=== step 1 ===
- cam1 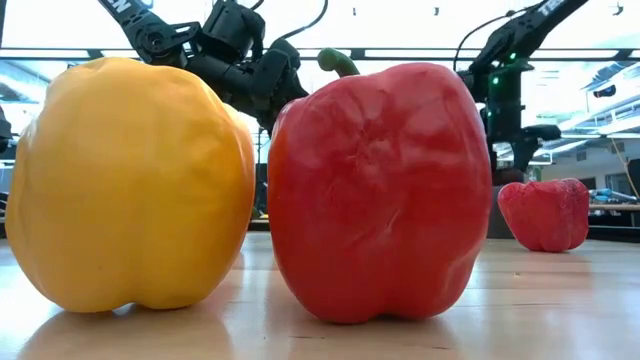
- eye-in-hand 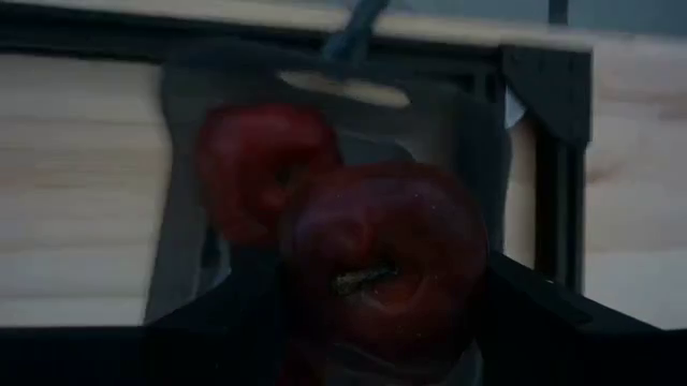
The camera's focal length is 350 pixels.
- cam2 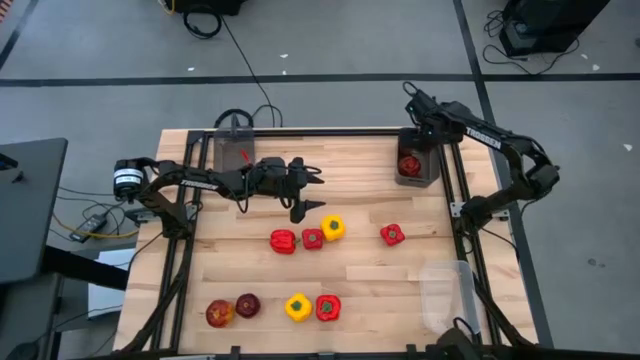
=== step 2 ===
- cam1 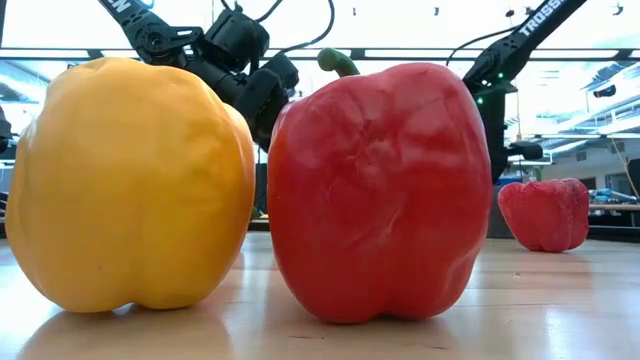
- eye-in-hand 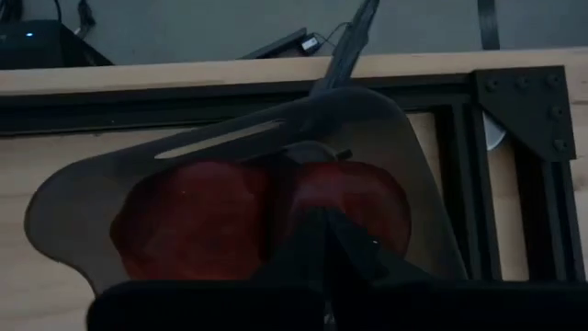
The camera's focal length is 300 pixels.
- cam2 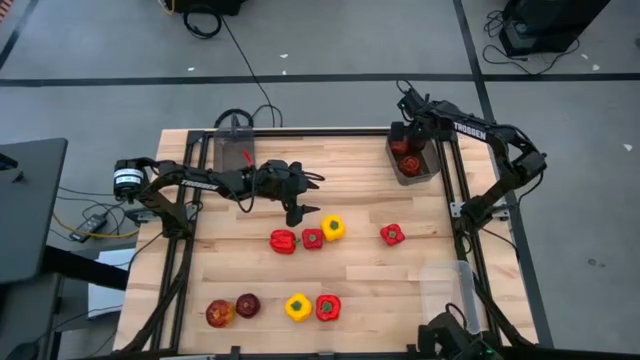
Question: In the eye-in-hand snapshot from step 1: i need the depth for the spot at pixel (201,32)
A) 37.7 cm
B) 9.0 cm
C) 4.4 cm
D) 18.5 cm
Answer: D

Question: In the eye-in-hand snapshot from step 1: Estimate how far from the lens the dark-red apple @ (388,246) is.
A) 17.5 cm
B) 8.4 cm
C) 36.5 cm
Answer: B

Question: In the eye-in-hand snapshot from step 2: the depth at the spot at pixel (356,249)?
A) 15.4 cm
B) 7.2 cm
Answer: B

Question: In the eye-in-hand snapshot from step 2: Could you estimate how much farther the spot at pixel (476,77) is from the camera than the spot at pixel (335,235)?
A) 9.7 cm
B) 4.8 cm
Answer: A

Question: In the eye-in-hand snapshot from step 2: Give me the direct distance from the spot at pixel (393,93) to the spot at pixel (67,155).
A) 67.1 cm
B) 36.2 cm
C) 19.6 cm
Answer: C

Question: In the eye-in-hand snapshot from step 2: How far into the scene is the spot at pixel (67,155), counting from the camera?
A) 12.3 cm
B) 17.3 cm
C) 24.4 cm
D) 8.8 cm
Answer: B

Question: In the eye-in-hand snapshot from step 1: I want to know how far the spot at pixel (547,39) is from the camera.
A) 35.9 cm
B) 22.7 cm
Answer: B

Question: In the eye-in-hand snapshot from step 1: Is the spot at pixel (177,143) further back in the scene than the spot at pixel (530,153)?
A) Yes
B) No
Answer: B

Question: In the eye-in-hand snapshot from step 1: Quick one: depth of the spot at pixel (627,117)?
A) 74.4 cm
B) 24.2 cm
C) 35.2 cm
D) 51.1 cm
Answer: B

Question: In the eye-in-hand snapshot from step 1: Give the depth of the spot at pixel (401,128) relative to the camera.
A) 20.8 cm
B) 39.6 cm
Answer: A

